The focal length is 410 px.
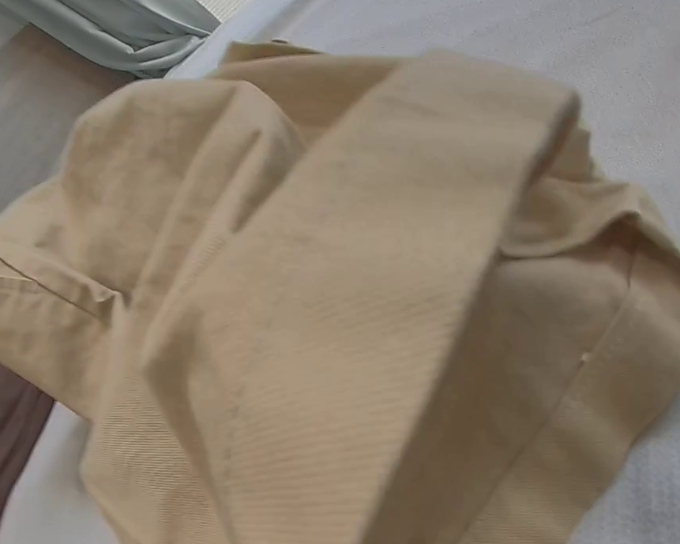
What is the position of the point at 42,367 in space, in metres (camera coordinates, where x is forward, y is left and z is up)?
(0.179, 0.159, -0.044)

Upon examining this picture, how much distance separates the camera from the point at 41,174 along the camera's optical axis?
37.02 inches

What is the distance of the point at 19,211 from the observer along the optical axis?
0.794ft

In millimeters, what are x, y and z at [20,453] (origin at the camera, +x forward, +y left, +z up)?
(333, 353, -185)

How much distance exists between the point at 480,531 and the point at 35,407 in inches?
18.17

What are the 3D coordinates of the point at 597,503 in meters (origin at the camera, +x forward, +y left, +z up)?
(0.083, -0.065, -0.049)

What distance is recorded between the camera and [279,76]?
0.502 feet

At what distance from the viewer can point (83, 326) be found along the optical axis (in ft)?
0.598

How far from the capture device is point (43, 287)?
18.2cm

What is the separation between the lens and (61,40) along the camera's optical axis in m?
1.046

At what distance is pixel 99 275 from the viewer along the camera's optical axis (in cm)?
19.3

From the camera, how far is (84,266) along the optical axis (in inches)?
7.78

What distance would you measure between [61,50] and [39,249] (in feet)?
4.295

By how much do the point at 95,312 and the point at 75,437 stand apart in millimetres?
180

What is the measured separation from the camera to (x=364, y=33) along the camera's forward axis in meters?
0.339

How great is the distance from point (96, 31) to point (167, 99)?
4.190 ft
